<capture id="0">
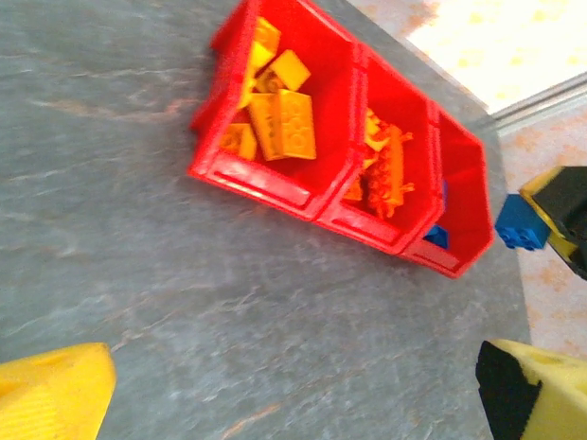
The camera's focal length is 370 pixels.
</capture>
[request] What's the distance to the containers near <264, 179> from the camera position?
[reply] Close to 29.7 centimeters.
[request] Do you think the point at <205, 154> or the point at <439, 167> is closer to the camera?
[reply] The point at <205, 154> sits closer.
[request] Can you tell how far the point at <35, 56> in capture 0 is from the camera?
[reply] The point at <35, 56> in capture 0 sits about 25.0 centimeters away.
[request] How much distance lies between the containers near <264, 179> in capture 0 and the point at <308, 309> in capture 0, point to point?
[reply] My estimate is 13.1 centimeters.
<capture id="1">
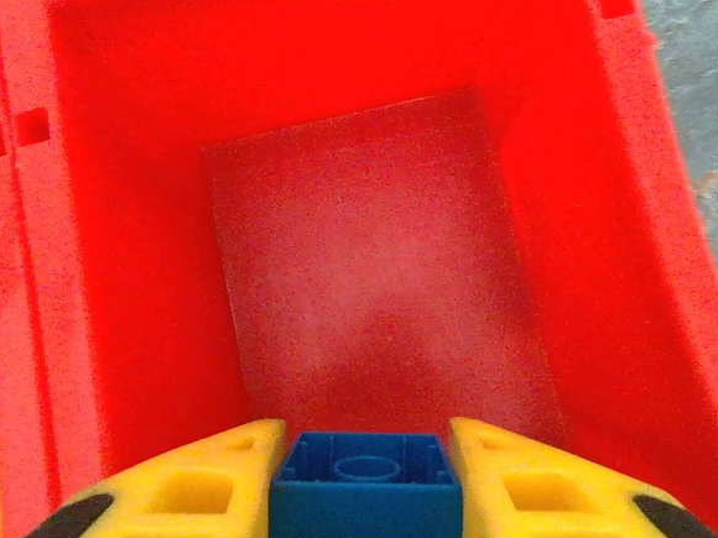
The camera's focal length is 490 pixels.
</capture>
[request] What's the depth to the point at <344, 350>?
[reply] It's about 15.9 centimeters away.
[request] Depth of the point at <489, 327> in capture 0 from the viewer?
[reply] Maybe 55.1 centimeters.
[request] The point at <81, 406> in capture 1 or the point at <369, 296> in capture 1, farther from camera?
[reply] The point at <369, 296> in capture 1 is farther.
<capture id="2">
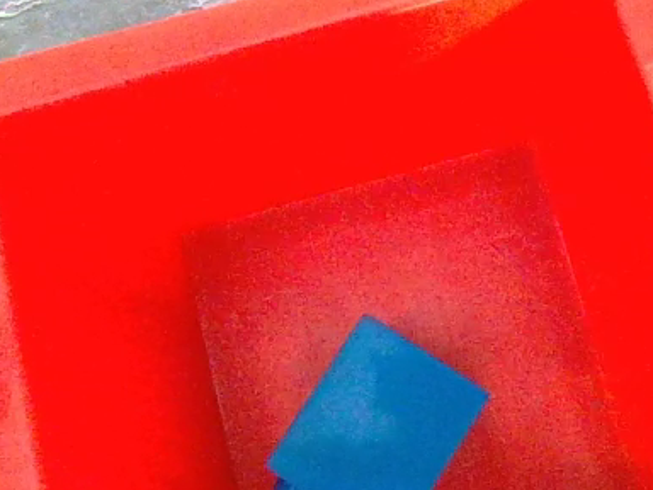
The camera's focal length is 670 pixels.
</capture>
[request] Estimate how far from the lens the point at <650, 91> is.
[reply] 9.6 centimeters.
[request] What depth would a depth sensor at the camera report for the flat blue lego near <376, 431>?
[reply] It's roughly 13.6 centimeters from the lens.
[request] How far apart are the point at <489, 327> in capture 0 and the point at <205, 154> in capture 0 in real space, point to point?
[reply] ~49.9 centimeters
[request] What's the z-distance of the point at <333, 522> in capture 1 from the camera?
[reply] The point at <333, 522> in capture 1 sits about 7.2 centimeters away.
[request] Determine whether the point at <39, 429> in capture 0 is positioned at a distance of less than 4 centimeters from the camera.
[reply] No
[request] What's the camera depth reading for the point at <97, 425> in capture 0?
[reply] I'd estimate 9.2 centimeters.
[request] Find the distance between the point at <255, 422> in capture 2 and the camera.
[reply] Roughly 17.3 centimeters from the viewpoint.
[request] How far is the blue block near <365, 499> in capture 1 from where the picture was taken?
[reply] Roughly 7.3 centimeters.
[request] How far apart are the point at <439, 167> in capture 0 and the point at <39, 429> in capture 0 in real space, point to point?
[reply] Somewhere around 39.9 centimeters.
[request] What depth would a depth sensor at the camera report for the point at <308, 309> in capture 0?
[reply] About 34.6 centimeters.
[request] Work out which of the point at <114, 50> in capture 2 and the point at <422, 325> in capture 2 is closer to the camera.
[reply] Looks like the point at <114, 50> in capture 2.
